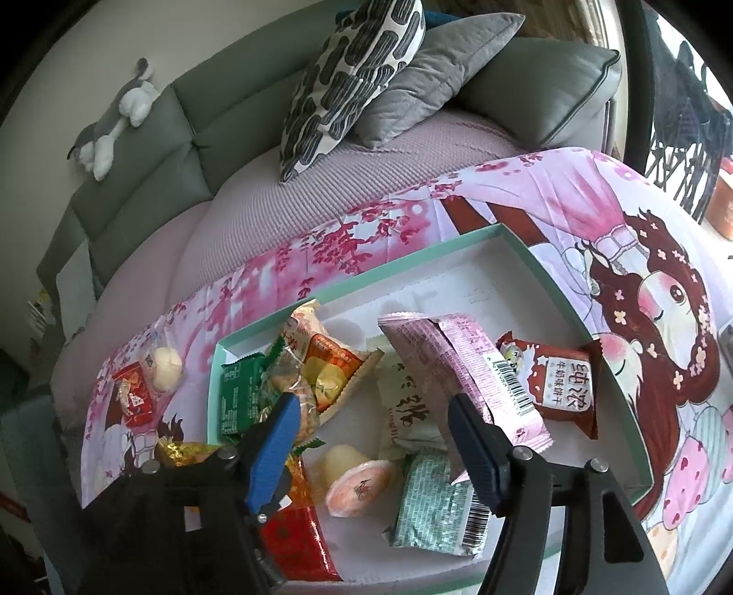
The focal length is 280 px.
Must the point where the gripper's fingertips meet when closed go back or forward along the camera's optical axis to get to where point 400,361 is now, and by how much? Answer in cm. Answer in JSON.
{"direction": "forward", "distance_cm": 6.1}

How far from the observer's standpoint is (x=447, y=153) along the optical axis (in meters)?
0.36

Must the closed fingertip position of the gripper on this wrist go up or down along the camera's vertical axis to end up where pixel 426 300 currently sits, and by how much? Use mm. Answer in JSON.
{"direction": "up", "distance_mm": 55}

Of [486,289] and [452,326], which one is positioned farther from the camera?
[486,289]

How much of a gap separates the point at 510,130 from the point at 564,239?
0.901 ft

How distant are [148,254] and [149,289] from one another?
24.1 centimetres

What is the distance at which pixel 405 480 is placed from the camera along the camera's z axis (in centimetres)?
13.7

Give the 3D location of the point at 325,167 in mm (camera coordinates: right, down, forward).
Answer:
(-77, -261, 418)

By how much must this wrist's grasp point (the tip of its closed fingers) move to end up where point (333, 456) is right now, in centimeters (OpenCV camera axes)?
(-2.5, 4.7, 3.2)

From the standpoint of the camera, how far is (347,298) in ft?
0.80

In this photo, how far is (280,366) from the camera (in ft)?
0.61

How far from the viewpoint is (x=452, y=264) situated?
0.773 feet

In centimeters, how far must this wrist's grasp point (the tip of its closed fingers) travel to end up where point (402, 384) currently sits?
5.3

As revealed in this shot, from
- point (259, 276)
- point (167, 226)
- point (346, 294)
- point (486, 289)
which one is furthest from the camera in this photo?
point (167, 226)

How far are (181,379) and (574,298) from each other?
42.6 cm

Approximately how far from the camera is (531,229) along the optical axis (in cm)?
23.4

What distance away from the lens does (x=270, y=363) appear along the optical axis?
0.19 m

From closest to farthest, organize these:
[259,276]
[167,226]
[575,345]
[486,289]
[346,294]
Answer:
[575,345] → [486,289] → [346,294] → [259,276] → [167,226]

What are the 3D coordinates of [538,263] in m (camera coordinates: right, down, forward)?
(0.126, -0.045, 0.182)

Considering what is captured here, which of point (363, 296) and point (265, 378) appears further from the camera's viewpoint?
point (363, 296)

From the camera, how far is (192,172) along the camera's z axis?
0.73 m

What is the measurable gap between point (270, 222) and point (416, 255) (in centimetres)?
28.6

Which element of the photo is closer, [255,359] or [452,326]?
[452,326]

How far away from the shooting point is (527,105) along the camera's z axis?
29.2 cm

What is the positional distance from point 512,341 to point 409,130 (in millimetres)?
424

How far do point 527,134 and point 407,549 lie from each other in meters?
0.53

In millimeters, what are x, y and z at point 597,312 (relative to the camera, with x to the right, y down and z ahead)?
(178, -8, 170)
